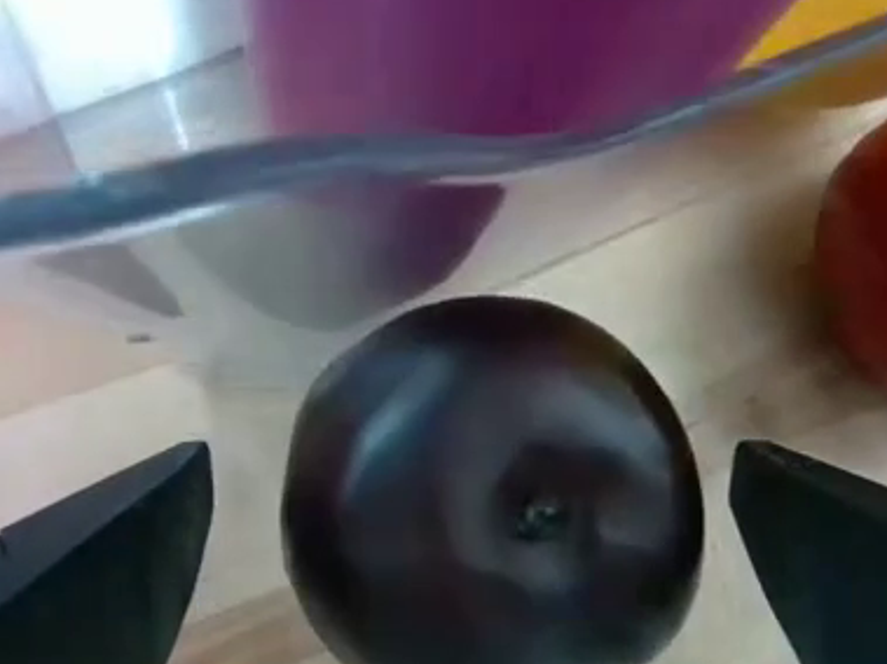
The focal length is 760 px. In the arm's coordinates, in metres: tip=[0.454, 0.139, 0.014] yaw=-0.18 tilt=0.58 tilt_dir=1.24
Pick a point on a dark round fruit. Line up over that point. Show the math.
Dark round fruit: at (492, 506)
Spot straight below the gripper: (478, 469)
Offset right in the image: about -0.003 m
Offset up in the image: about -0.005 m
Image right, in the arm's axes = (cos(yaw), sin(yaw)) = (cos(-0.18), sin(-0.18)) = (0.984, -0.179)
Image up, in the arm's axes = (-sin(yaw), cos(yaw)) = (0.179, 0.984)
Move = offset right * image right + offset up * image up = -0.003 * (0.984, -0.179) + (-0.005) * (0.179, 0.984) = (-0.004, -0.004) m
Goal = tip + move = (0.454, 0.139) + (-0.004, -0.004) = (0.450, 0.135) m
Length of the move = sqrt((-0.004)^2 + (-0.004)^2) = 0.006 m
Lined up before the move (within 0.02 m)? 0.006 < 0.02, so yes
